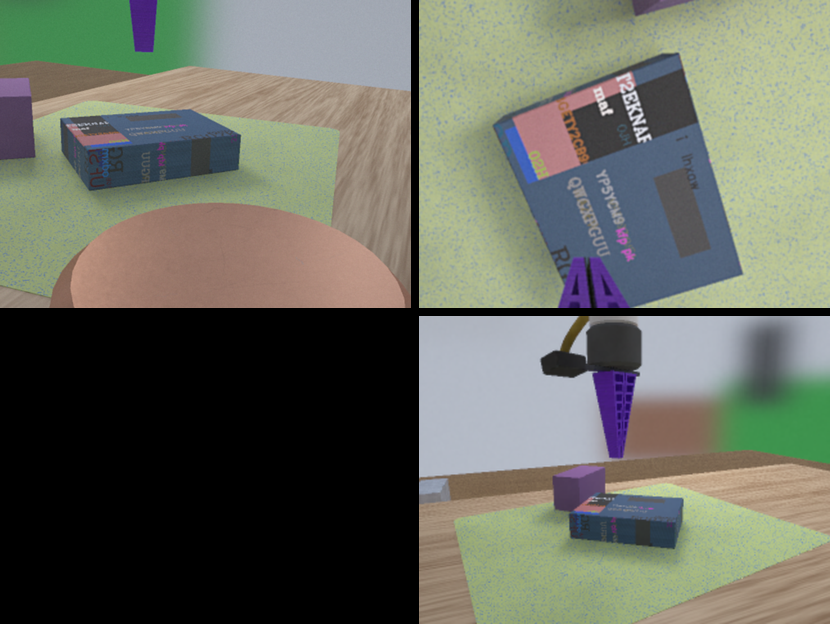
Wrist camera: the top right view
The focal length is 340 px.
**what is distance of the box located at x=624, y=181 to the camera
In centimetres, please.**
20.9 centimetres

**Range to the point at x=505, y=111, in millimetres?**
221 millimetres

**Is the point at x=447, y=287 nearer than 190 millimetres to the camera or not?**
No

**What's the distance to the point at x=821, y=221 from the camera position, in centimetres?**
28.1 centimetres

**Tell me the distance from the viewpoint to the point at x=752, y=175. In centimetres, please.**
26.2 centimetres

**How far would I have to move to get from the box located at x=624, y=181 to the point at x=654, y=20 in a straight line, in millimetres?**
104 millimetres

